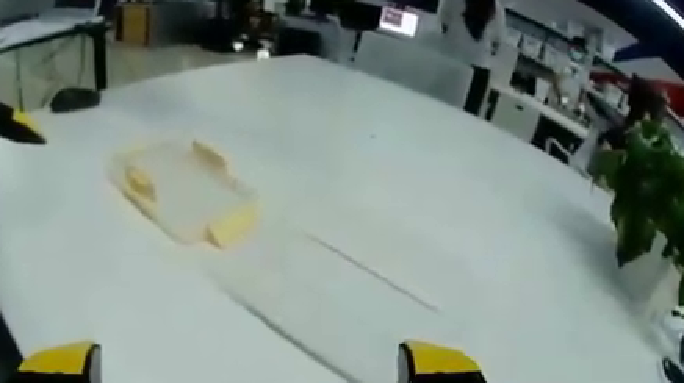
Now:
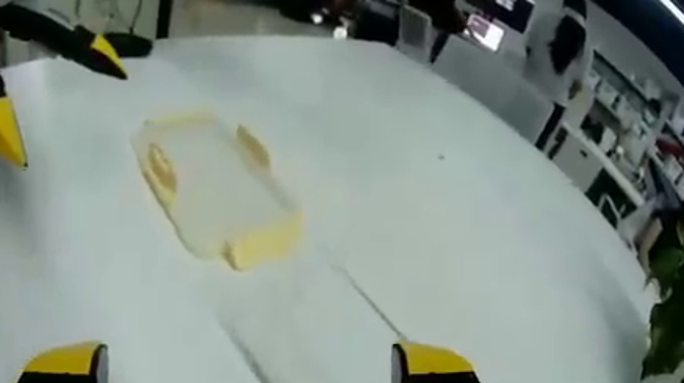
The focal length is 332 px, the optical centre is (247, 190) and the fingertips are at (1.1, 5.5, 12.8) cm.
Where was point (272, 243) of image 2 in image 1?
[242, 223]
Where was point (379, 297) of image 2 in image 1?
[350, 250]
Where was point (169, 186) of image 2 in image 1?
[149, 196]
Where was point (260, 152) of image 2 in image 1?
[215, 158]
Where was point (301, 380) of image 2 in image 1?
[301, 320]
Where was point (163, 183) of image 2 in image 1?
[142, 195]
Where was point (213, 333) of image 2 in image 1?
[213, 299]
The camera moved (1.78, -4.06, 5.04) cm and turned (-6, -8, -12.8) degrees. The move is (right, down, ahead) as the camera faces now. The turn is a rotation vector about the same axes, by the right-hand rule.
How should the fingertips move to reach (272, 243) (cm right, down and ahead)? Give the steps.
Same point in image 1: (242, 223)
Lens distortion: small
Corrected for the turn = (242, 223) rotated by (6, 8, 12.8) degrees = (285, 192)
Shift in y = 192 - 243 = -51 px
Pixels from centre = 192 - 190 = 2 px
Depth = (focal length * move down - pixels from centre * move ahead) / shift = (332 * (-4.06) - 2 * 5.04) / (-51) = (-1347.92 - 10.08) / (-51) = -1358 / (-51) = 26.6 cm
Right of the camera = (x - centre x) * depth / focal length = (272 - 247) * 26.6 / 332 = 2.0 cm
Down from the camera = (y - centre y) * depth / focal length = (243 - 190) * 26.6 / 332 = 4.2 cm
Offset = (right, down, depth) - fingertips = (2.0, 4.2, 26.6) - (1.1, 5.5, 12.8) = (0.9, -1.3, 13.8) cm
Would closing now pinch that exact spot? no
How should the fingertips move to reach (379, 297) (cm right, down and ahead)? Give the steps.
Same point in image 1: (350, 250)
Lens distortion: too large to triangulate
Depth by eye: about 24.8 cm
Right of the camera: about 10.9 cm
Down from the camera: about 8.8 cm
Offset = (right, down, depth) - fingertips = (10.9, 8.8, 24.8) - (1.1, 5.5, 12.8) = (9.8, 3.3, 12.0) cm
Would closing now pinch that exact spot? no
